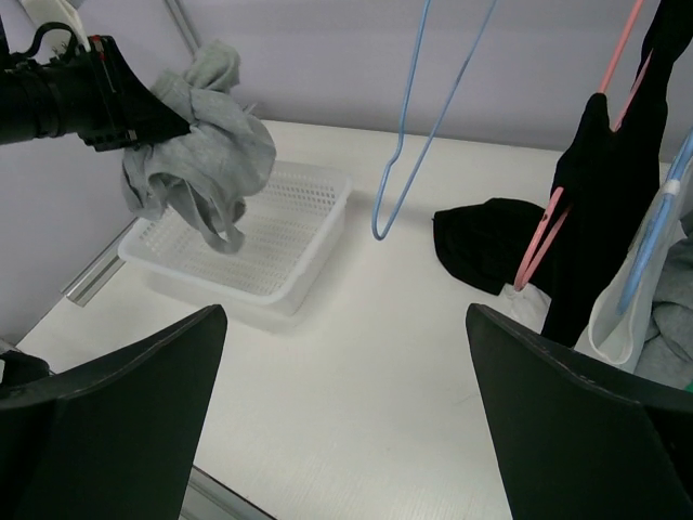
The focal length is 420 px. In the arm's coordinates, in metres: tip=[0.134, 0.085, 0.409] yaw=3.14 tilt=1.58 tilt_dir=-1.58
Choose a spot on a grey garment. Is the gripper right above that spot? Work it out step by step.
Grey garment: pixel (200, 173)
Where the gripper would land: (432, 516)
Offset right in the image: about -0.201 m
Offset up in the image: about 0.307 m
Image right, in the arm's axes = (cos(yaw), sin(yaw)) = (cos(3.14), sin(3.14)) = (-1.000, 0.002)
Image up, in the arm's axes = (-sin(yaw), cos(yaw)) = (-0.002, -1.000)
Move = offset right * image right + offset up * image up = -0.201 * (-1.000, 0.002) + 0.307 * (-0.002, -1.000) = (0.200, -0.307) m
New position = tip + move = (0.134, 0.085) + (0.200, -0.307) = (0.334, -0.222) m
Length of the move = sqrt(0.200^2 + (-0.307)^2) = 0.366 m
Lined up (within 0.02 m)? 0.366 >= 0.02, so no
